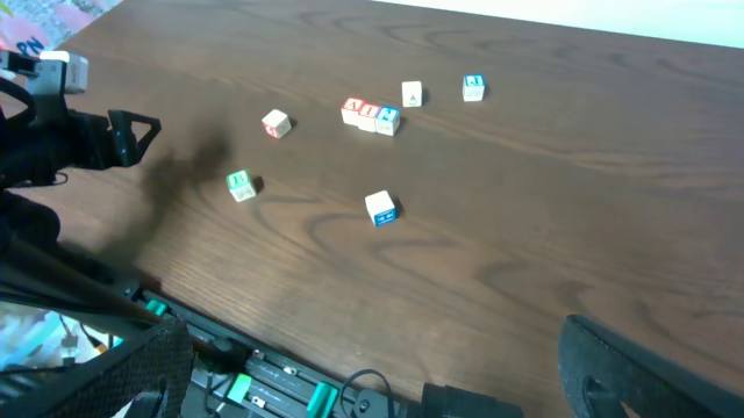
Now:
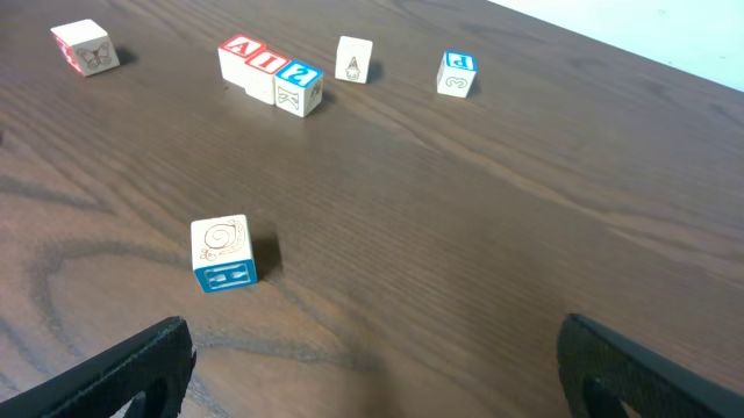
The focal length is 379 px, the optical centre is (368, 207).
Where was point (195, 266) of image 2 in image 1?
[372, 215]
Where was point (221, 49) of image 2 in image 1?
[342, 109]
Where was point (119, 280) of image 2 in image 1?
[339, 228]
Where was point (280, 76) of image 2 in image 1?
[378, 117]
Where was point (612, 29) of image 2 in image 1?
[585, 15]
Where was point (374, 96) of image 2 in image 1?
[428, 113]
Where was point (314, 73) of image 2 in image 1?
[394, 111]
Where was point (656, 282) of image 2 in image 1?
[596, 186]
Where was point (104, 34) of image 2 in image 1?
[285, 116]
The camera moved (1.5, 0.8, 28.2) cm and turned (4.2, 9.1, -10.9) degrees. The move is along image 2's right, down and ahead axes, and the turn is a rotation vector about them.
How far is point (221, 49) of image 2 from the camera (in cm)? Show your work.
Same point in image 1: (342, 109)
Lens distortion: small
Corrected for the turn = (342, 109) rotated by (-4.2, -9.1, 10.9) degrees = (298, 128)
Disparity in y = 128 − 49 = 79 px
Pixels from centre = 128 − 207 = -79 px
Depth = (focal length × move down − pixels from centre × move ahead) ÷ disparity = (379 × 0.8 − (-79) × 28.2) ÷ 79 = (303.2 − (-2227.8)) ÷ 79 = 2531 ÷ 79 = 32.0 cm
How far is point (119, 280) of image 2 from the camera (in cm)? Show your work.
Same point in image 1: (339, 228)
Lens distortion: small
Corrected for the turn = (339, 228) rotated by (-4.2, -9.1, 10.9) degrees = (271, 245)
Disparity in x = 271 − 119 = 152 px
Pixels from centre = 271 − 368 = -97 px
Depth = (focal length × move right − pixels from centre × move ahead) ÷ disparity = (379 × 1.5 − (-97) × 28.2) ÷ 152 = (568.5 − (-2735.4)) ÷ 152 = 3303.9 ÷ 152 = 21.7 cm
